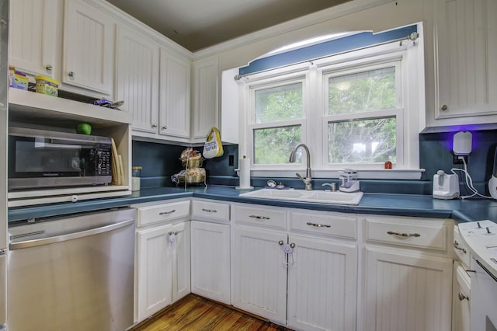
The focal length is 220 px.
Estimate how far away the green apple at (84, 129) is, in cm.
153.1
